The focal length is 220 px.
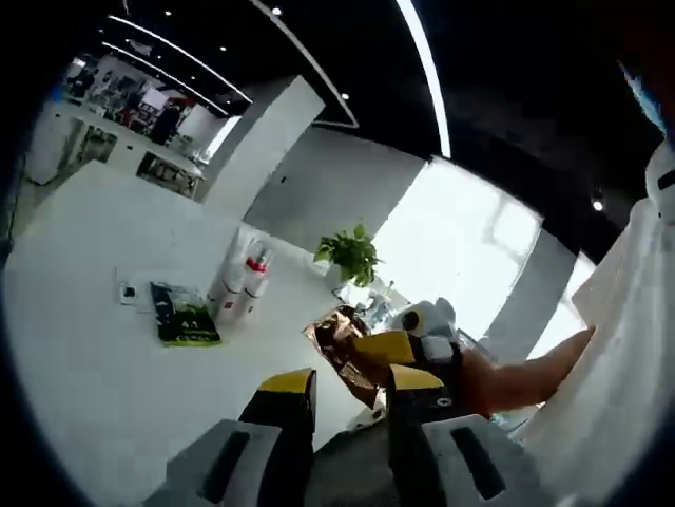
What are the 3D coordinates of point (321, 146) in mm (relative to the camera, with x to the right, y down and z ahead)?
(-436, -1968, 3269)

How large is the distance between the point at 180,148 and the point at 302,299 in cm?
400.8

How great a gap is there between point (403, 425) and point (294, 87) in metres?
3.231

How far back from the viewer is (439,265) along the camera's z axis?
2.392 metres

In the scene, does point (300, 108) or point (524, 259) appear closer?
point (524, 259)

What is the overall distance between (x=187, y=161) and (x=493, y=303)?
13.595 feet

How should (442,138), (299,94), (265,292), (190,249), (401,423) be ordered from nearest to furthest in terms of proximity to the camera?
(401,423) < (190,249) < (265,292) < (442,138) < (299,94)

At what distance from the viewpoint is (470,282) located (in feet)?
7.299

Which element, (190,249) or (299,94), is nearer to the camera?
(190,249)

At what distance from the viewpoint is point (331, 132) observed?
10.723ft

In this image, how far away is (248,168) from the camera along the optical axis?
2456 millimetres

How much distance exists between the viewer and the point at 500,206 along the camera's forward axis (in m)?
2.213

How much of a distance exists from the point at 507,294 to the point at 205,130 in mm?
6454

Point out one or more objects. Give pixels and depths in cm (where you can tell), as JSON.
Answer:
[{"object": "small white tag", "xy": [127, 292]}, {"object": "white table", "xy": [84, 349]}, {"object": "gold foil sachet", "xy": [340, 337], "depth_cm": 15.2}, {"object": "green-black packet", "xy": [179, 317], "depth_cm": 28.5}, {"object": "white tube", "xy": [229, 277], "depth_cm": 34.8}, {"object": "potted plant", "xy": [349, 254], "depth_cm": 119.1}]

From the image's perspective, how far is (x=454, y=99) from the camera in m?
1.655

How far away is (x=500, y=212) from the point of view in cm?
220.6

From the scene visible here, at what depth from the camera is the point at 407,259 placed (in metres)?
2.543

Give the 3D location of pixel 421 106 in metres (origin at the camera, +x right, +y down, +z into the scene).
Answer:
(0.894, -1.944, 2.089)
